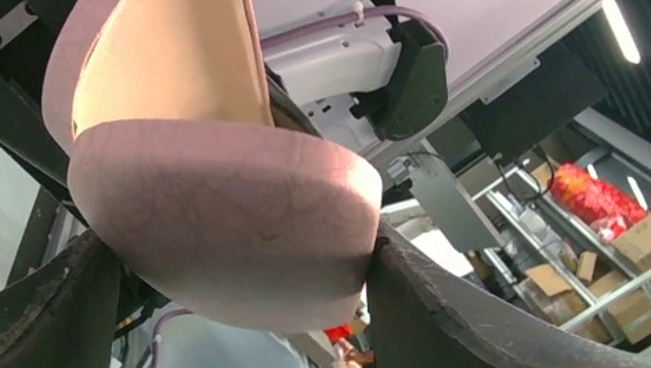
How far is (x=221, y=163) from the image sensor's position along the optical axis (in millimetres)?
104

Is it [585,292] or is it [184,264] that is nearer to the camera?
[184,264]

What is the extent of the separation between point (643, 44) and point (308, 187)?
4581 mm

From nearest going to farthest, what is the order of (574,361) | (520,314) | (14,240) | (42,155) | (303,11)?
(574,361) → (520,314) → (42,155) → (14,240) → (303,11)

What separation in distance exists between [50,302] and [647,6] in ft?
14.333

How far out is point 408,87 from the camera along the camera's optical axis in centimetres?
46.9

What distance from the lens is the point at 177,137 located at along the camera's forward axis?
10.5cm

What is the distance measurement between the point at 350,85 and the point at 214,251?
350 millimetres

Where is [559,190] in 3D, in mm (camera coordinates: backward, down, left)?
(-4688, 41, -1722)

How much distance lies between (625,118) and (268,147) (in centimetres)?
534.9

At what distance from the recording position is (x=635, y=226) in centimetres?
420.7

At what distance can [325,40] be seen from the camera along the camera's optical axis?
1.404 feet

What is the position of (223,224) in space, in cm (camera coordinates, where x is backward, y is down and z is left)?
(-11.1, 0.8, 2.0)

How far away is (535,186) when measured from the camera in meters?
4.771

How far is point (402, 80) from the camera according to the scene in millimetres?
463

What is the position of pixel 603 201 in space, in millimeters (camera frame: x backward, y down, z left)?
(-4509, 118, -1957)

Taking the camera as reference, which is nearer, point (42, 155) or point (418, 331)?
point (418, 331)

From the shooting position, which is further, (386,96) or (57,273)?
(386,96)

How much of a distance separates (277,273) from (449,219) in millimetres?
1154

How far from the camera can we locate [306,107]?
0.500m

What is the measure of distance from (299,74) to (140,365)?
374 mm

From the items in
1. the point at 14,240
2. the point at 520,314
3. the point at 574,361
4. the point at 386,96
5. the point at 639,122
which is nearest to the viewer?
the point at 574,361

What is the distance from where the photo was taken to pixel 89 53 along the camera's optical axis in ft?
0.455
